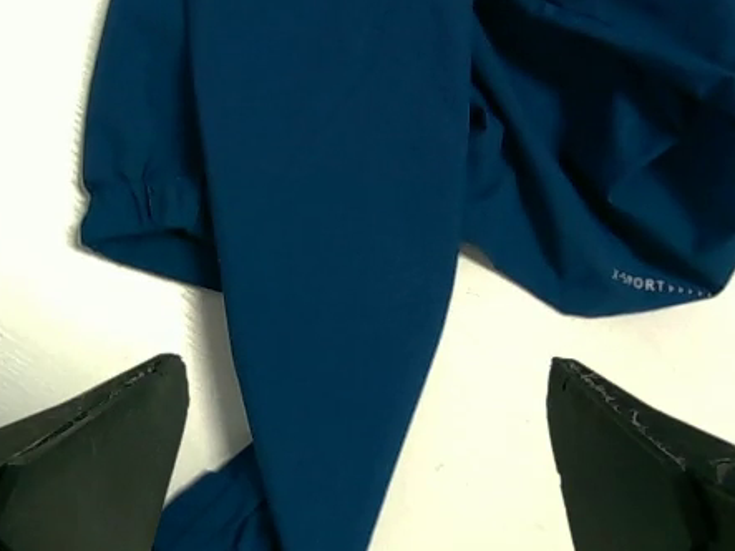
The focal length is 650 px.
(1) Slicing the image top to bottom at a point between the sleeve at 334,226 and the elastic cuff at 143,209, would the sleeve at 334,226 be in the right or left half?
Solution: right
(2) With the photo rotated by two full turns, is the sleeve at 334,226 to the right or left of the elastic cuff at 143,209?
Solution: right
